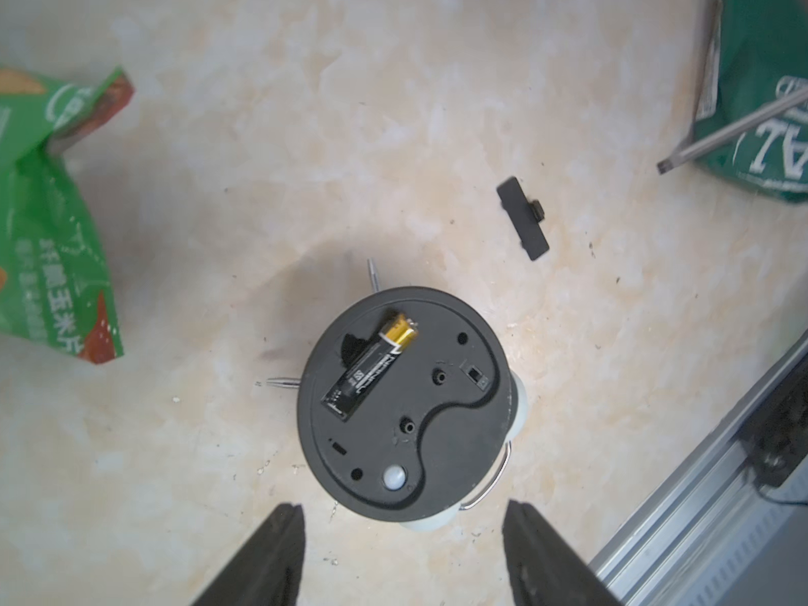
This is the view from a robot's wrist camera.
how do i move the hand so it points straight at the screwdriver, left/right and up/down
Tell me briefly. Just 26.6 cm right and 10.0 cm up.
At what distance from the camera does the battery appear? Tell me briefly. Depth: 16.7 cm.
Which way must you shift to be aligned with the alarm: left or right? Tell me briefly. Right, that's it.
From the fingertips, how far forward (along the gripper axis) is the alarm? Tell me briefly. The alarm is 7.5 cm ahead.
